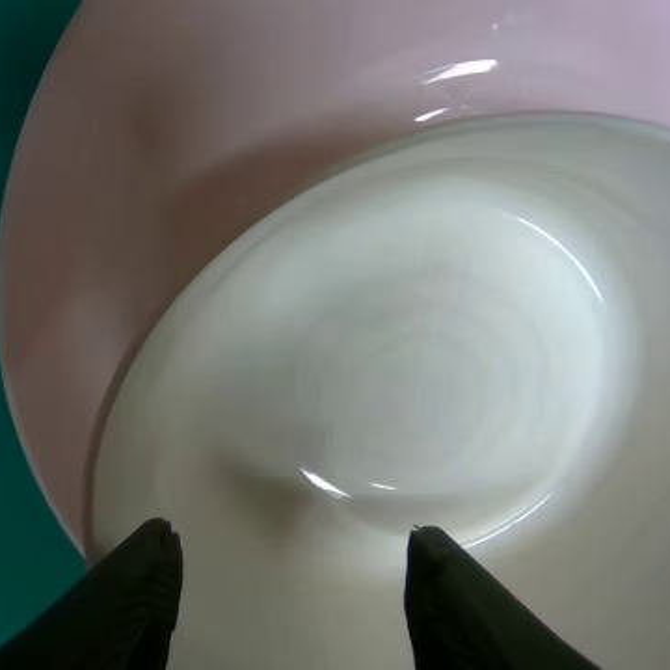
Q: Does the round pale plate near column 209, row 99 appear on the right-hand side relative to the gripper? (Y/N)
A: N.
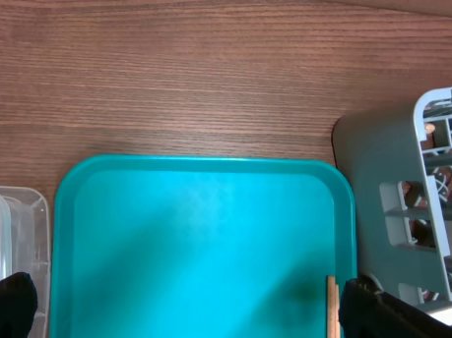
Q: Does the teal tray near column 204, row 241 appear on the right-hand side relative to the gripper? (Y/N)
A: Y.
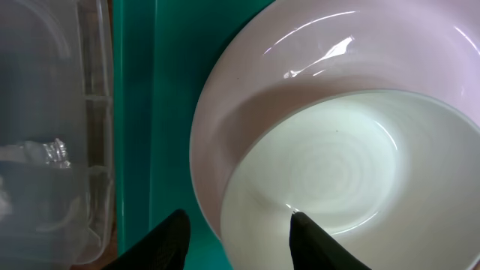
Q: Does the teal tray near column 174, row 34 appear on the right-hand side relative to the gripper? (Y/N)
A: N.
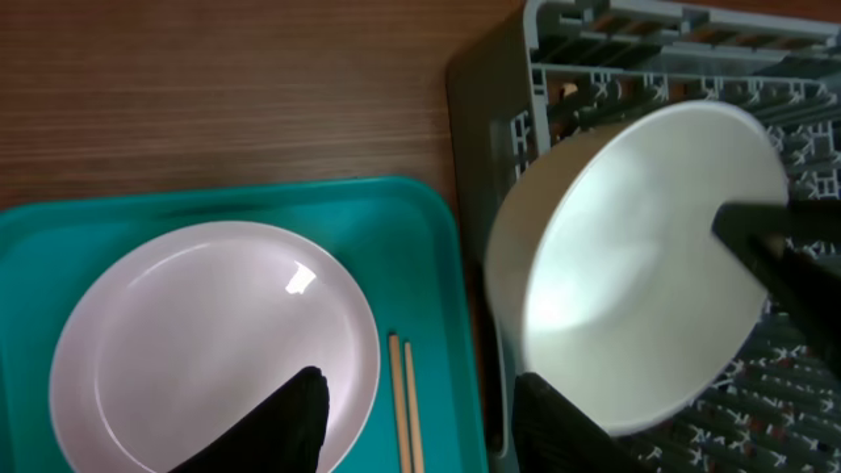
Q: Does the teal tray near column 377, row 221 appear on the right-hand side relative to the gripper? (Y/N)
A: N.
